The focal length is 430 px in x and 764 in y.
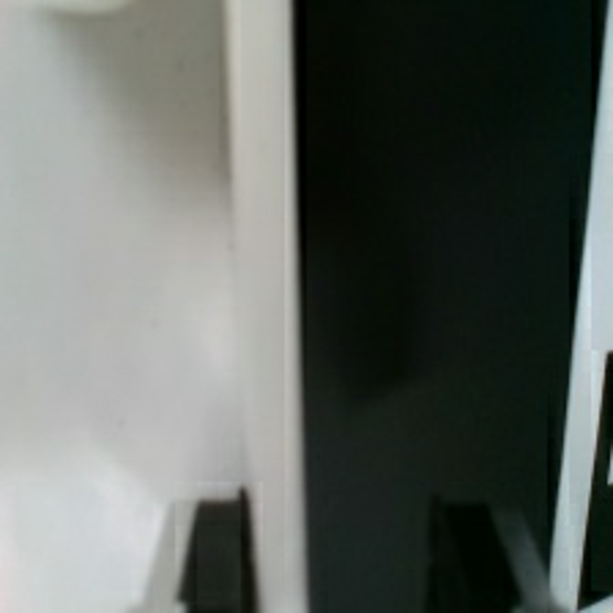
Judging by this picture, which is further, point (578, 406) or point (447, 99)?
point (578, 406)

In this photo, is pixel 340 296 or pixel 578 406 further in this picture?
pixel 578 406

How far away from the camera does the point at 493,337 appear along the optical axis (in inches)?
4.18

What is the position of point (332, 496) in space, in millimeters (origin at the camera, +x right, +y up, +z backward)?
(5, -26, -103)

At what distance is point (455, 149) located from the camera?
0.094 meters

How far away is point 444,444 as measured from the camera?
10.8cm

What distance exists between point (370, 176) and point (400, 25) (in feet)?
0.058

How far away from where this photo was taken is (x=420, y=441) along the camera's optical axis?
4.20 inches

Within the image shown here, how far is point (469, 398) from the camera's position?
10.8 cm

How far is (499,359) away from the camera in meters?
0.108

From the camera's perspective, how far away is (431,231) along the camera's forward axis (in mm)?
97

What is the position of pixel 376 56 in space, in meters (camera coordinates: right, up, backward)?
(0.013, 0.028, -0.087)

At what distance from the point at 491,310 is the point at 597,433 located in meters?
0.044

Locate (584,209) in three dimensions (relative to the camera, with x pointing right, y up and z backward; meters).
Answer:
(0.066, 0.013, -0.105)

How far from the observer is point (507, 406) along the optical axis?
11.1 cm

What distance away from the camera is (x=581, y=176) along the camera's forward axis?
0.339 feet

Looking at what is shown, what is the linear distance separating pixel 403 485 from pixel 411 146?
0.155 ft

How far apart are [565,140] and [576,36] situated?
0.013 m

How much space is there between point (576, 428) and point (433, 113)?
0.067m

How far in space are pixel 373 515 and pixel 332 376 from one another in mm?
25
